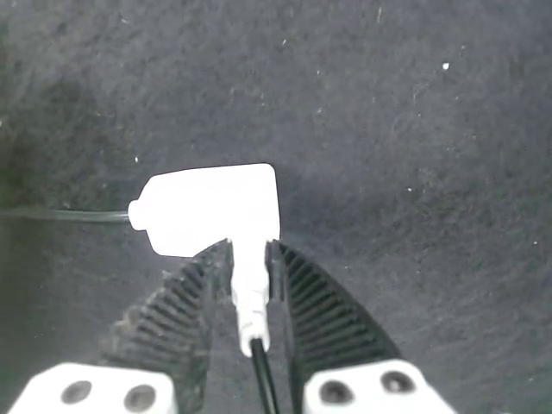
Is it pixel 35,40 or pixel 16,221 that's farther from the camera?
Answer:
pixel 16,221
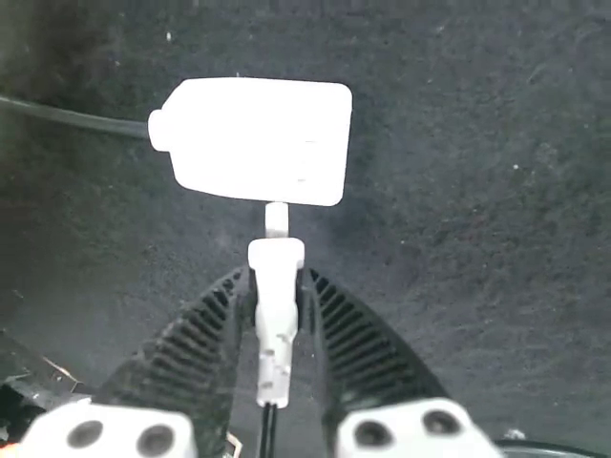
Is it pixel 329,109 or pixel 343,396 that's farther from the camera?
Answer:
pixel 329,109
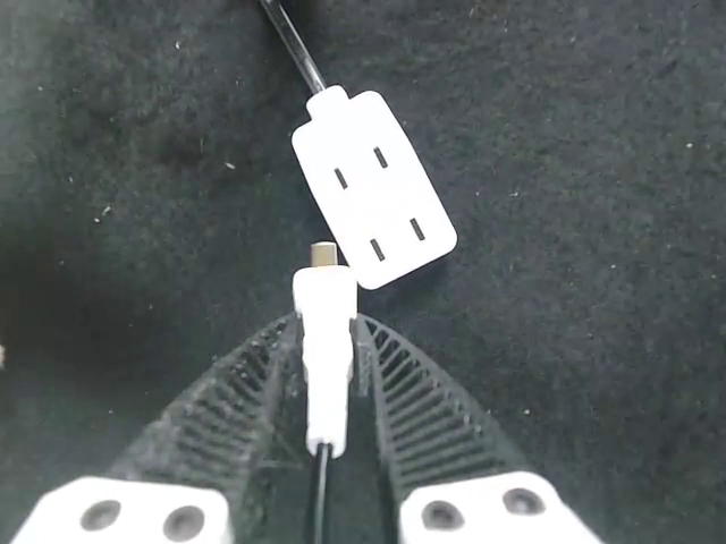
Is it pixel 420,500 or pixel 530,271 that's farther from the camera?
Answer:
pixel 530,271
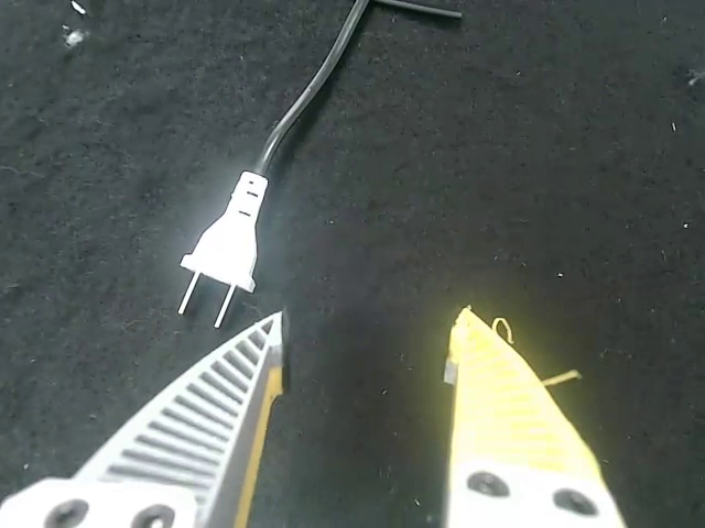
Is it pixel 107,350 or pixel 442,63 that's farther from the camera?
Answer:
pixel 442,63
